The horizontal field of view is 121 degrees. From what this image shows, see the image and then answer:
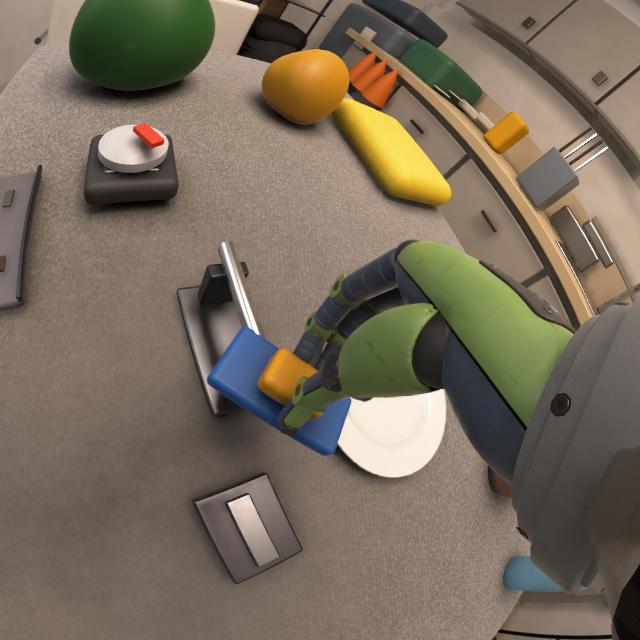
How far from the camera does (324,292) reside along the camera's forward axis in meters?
0.41

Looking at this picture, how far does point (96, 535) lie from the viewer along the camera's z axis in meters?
0.16

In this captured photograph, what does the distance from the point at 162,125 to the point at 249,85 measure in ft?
1.13

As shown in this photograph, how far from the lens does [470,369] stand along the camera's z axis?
0.201ft

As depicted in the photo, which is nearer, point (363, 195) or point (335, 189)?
point (335, 189)

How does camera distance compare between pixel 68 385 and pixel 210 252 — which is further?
pixel 210 252

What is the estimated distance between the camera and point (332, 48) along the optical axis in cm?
168.5

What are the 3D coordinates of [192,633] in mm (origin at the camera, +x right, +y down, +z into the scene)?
(-117, 287, 152)

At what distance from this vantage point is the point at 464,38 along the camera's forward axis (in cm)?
152.6

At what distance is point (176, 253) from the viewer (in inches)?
12.56

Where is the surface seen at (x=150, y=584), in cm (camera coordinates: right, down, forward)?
(-14.8, 23.1, 16.2)

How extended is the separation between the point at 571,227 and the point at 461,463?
5.254ft

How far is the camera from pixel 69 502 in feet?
0.53

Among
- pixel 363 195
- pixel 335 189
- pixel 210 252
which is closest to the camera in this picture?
pixel 210 252

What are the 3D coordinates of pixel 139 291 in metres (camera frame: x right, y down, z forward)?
(-0.189, -0.030, 0.278)

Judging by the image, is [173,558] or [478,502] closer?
[173,558]

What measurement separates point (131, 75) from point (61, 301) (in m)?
0.41

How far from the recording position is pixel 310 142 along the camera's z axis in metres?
0.58

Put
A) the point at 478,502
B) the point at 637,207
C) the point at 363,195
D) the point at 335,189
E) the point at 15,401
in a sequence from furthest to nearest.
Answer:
the point at 637,207, the point at 363,195, the point at 335,189, the point at 478,502, the point at 15,401

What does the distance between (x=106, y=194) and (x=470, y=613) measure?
2.587ft

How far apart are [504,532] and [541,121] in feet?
7.64

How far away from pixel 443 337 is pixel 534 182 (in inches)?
59.16

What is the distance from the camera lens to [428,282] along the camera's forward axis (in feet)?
0.29
